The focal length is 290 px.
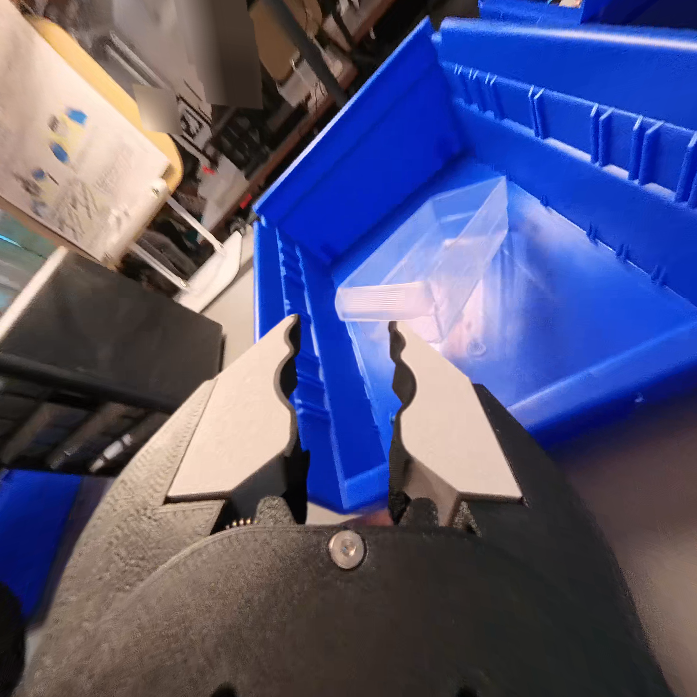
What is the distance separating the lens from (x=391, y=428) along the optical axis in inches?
8.41

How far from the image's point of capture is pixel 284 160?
155.7 centimetres

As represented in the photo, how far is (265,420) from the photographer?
7.9 centimetres

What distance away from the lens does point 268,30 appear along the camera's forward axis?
1227mm

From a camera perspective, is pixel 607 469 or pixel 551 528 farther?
pixel 607 469

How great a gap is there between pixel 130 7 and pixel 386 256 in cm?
729.9

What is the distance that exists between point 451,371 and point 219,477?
0.076 metres

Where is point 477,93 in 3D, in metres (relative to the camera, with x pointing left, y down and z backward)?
(-0.094, -0.184, -0.211)

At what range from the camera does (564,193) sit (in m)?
0.184

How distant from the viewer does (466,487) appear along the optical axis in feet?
0.213

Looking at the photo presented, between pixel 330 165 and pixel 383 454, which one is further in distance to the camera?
pixel 330 165

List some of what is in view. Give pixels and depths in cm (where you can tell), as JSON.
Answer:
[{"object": "blue bin", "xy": [358, 158], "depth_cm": 28.7}, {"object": "clear drawer", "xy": [433, 271]}]

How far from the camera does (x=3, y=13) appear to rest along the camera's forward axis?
0.386 metres

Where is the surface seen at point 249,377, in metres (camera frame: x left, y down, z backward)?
(0.032, 0.009, -0.094)

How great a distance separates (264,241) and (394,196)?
0.150m

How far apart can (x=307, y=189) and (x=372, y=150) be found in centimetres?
7.3

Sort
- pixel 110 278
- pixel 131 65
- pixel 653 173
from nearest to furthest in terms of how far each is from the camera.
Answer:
pixel 653 173, pixel 110 278, pixel 131 65

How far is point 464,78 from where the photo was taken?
0.217 m
